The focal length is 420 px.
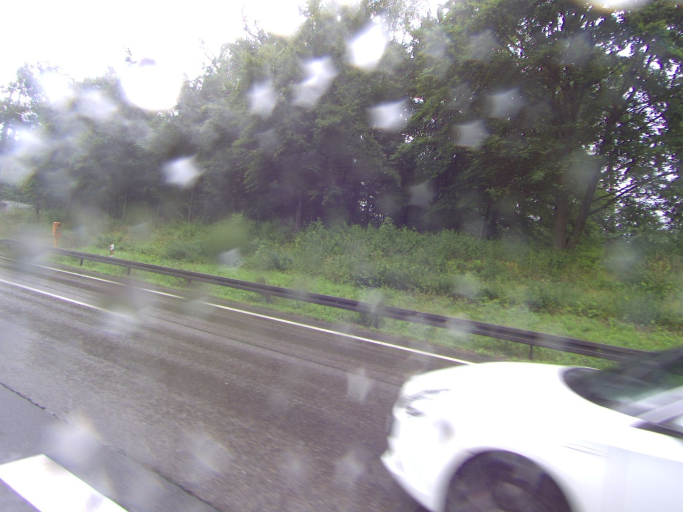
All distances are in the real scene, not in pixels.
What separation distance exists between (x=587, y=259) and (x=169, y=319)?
14424 millimetres

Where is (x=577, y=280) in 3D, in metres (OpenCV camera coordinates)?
(8.10, 0.83, 14.50)

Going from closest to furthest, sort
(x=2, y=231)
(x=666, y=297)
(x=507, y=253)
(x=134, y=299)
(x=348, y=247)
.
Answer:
(x=134, y=299) → (x=666, y=297) → (x=507, y=253) → (x=348, y=247) → (x=2, y=231)

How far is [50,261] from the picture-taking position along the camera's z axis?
21159 millimetres

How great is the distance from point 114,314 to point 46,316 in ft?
3.91

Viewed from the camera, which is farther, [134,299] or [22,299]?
[134,299]

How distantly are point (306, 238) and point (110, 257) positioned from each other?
34.0ft

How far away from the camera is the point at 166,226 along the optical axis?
28588 millimetres

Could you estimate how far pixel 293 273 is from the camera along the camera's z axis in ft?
56.5

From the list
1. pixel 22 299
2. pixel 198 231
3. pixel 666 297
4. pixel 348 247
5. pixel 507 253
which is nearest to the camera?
pixel 22 299

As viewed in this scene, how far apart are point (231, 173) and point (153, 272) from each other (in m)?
9.00

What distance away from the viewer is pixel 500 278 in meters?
14.5

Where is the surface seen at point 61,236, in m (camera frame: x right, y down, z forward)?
(-16.62, -1.11, 24.91)

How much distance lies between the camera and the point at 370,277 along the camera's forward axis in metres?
15.2

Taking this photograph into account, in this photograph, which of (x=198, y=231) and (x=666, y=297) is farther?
(x=198, y=231)

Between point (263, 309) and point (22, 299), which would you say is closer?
point (22, 299)

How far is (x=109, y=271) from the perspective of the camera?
1876 cm

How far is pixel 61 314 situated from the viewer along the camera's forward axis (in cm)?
768

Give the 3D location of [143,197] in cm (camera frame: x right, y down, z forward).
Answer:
(-1949, -555, 4140)

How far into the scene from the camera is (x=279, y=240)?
22.4 m

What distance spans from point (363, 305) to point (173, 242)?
45.5 feet

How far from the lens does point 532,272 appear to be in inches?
588

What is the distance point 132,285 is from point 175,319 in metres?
7.08
